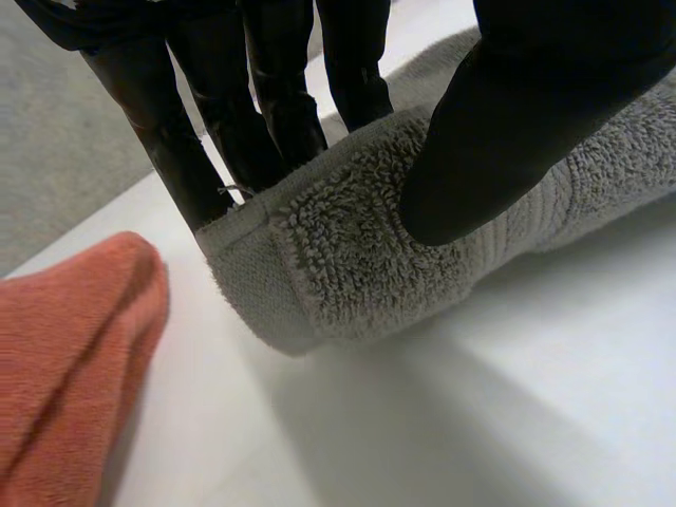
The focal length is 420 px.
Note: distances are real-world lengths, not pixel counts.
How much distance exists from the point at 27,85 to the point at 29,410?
1.650 ft

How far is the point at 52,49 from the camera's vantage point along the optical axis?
0.52 metres

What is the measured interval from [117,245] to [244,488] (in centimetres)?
19.5

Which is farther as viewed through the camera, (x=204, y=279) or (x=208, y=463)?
(x=204, y=279)

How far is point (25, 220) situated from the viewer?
56.6 centimetres

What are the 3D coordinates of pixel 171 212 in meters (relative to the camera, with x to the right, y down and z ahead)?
(-0.184, -0.049, 0.456)

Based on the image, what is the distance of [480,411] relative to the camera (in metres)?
0.16

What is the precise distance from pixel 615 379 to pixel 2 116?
0.67 m

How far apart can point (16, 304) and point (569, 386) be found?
0.27m

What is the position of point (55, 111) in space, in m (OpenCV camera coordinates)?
(-0.372, -0.191, 0.539)

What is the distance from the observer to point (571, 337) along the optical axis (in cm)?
16.7

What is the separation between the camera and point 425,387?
0.590ft

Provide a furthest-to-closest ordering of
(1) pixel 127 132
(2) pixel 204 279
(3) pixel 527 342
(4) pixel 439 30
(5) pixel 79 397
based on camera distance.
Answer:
(1) pixel 127 132 → (4) pixel 439 30 → (2) pixel 204 279 → (5) pixel 79 397 → (3) pixel 527 342

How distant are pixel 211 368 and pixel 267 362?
1.57 inches

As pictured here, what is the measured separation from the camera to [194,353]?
26.2 cm

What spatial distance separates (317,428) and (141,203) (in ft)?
1.48

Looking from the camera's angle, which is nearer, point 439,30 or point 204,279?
point 204,279

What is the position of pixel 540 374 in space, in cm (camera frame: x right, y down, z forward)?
(8.0, 4.6, 16.3)

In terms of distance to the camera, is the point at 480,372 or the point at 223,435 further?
the point at 223,435

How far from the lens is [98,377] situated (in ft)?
0.72

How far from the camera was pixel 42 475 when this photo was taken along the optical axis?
17.8 cm

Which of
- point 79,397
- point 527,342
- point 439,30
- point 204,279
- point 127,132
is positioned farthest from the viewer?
point 127,132

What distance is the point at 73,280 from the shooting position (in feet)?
0.83
